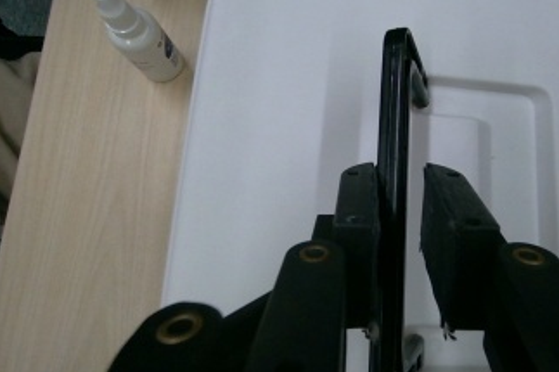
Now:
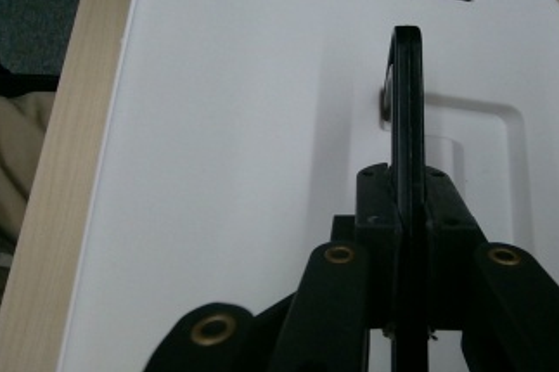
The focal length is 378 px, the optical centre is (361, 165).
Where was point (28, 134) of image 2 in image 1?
[23, 96]
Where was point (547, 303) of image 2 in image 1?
on the gripper
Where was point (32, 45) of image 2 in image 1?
[46, 6]
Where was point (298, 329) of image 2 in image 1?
on the gripper
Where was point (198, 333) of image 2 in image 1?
on the gripper
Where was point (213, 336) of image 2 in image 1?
on the gripper
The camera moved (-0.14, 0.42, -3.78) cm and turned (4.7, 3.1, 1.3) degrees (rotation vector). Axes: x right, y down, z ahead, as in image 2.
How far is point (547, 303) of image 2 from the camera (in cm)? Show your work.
In image 1: it moves with the camera, so can't triangulate
Estimated depth: about 5.8 cm
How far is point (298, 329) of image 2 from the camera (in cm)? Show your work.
In image 1: it moves with the camera, so can't triangulate
Estimated depth: about 5.4 cm
